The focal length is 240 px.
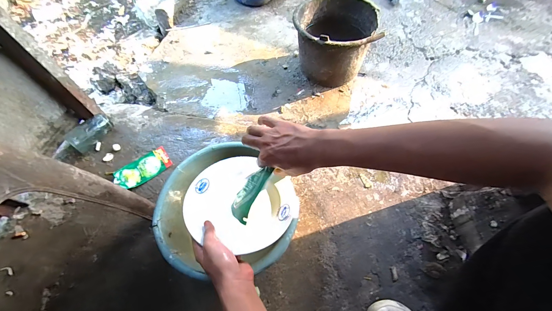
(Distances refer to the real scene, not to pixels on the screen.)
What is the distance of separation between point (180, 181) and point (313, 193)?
1.165 feet

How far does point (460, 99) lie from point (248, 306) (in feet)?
3.386

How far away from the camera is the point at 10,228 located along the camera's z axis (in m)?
0.669

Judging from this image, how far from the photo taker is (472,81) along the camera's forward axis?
95.2 centimetres

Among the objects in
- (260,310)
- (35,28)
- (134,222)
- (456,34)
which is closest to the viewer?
(260,310)

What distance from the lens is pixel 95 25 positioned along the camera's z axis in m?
1.616

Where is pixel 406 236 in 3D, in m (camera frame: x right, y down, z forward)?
(0.327, 0.202, 0.602)

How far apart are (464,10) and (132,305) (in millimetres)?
1830

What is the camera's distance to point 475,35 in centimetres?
112.6

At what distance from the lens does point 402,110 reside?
34.71 inches

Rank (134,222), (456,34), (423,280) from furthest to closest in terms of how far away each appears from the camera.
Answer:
(456,34) > (134,222) > (423,280)

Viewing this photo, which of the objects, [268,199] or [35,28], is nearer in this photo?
[268,199]

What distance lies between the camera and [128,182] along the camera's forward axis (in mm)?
714

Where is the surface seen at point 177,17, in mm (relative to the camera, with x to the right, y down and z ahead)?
(-518, -724, 1262)

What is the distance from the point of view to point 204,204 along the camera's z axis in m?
0.460

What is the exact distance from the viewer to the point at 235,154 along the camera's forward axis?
57.3cm

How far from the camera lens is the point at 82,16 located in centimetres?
170.6

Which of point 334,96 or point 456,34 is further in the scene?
point 456,34

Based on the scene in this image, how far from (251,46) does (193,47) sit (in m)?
0.279

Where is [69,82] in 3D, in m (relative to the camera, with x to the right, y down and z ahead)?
(-0.619, -0.220, 0.721)

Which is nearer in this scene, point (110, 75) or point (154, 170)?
point (154, 170)

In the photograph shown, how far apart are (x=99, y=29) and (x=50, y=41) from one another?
0.956ft

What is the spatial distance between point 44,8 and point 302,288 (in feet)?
8.332
